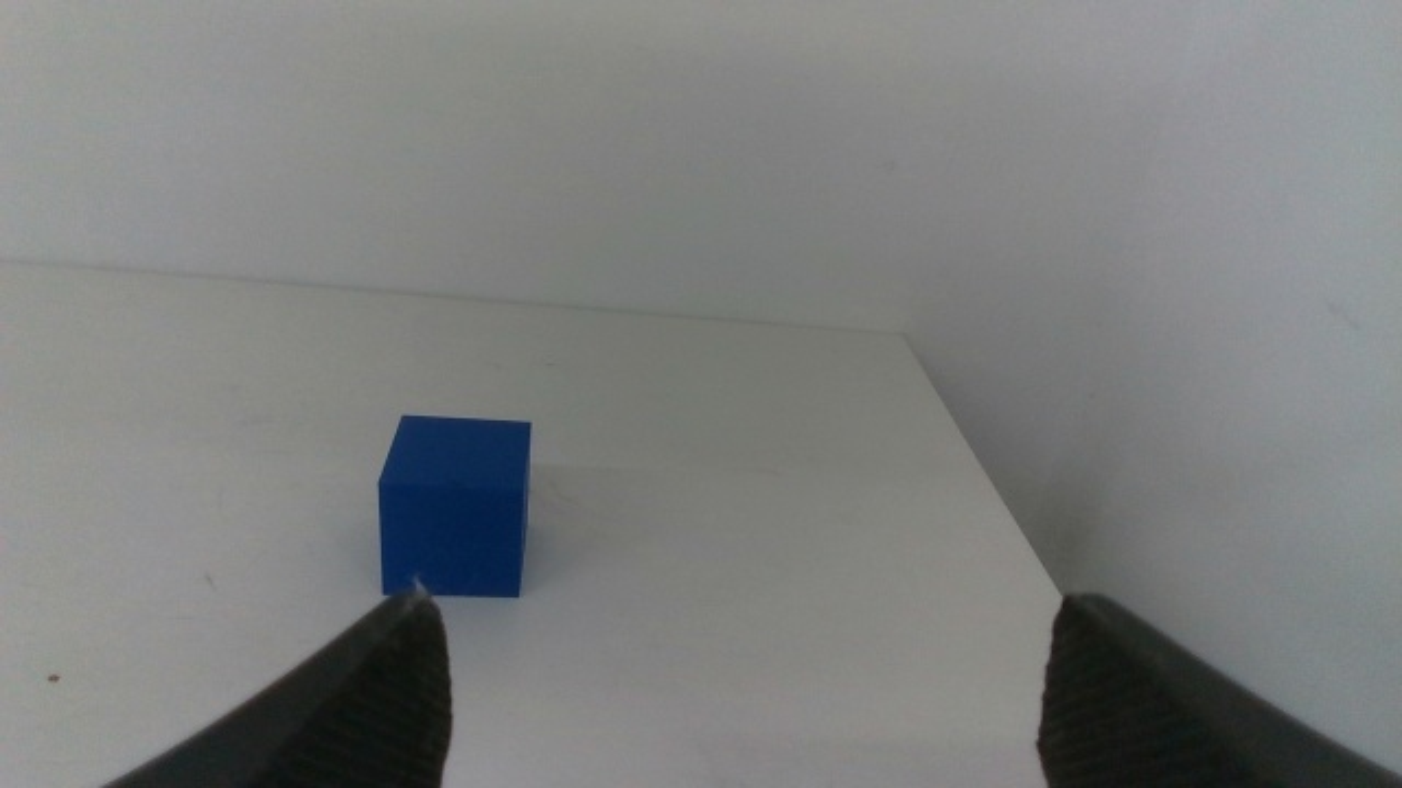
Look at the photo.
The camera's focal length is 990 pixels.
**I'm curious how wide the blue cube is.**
The blue cube: about 53 mm.

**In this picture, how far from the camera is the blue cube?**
The depth is 365 mm.

